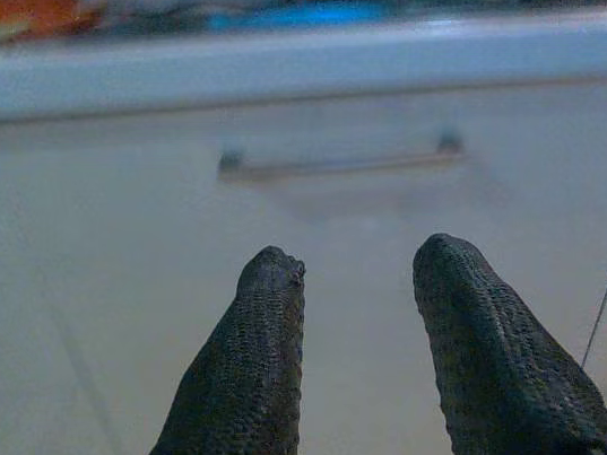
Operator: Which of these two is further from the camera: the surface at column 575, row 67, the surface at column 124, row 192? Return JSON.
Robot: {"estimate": "surface at column 124, row 192"}
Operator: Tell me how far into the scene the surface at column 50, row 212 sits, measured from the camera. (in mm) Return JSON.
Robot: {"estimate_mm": 411}
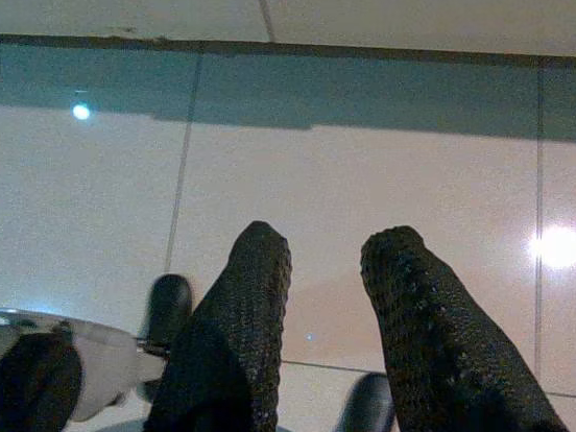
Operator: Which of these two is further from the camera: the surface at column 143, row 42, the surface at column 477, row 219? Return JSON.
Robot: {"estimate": "surface at column 143, row 42"}
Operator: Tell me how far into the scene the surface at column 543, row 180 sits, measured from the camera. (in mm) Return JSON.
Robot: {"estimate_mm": 610}
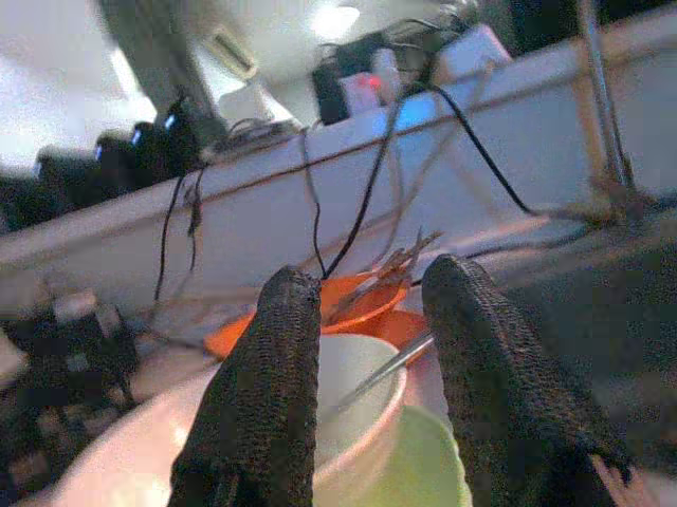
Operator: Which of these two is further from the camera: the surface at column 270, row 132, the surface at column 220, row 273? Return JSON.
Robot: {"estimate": "surface at column 220, row 273"}
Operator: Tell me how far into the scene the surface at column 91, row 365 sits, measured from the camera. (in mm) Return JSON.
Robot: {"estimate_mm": 518}
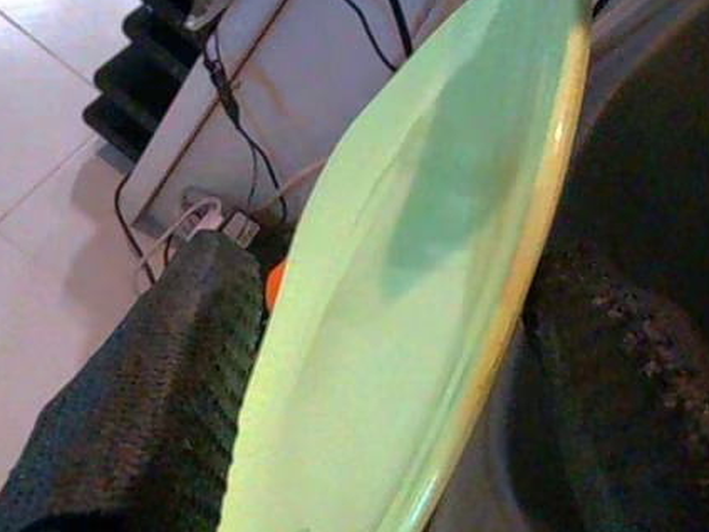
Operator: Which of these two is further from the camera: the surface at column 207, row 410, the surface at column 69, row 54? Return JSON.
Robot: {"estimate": "surface at column 69, row 54"}
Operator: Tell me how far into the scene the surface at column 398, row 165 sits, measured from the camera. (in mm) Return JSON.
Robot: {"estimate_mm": 241}
